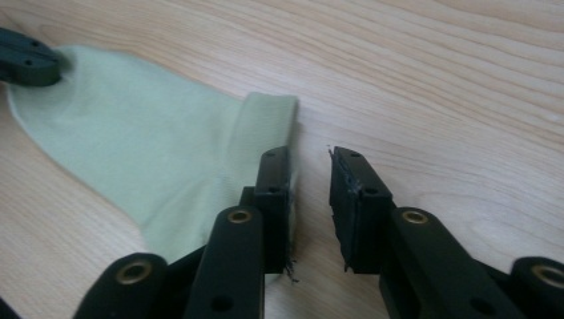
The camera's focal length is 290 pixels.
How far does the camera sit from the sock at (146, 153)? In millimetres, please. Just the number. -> 130
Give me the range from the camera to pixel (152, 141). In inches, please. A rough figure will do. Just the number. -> 5
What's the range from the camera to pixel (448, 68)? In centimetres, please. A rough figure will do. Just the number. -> 14
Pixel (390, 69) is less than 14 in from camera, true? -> Yep.
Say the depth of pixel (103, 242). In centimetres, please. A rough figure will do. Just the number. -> 13
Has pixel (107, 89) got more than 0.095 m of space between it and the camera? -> Yep.
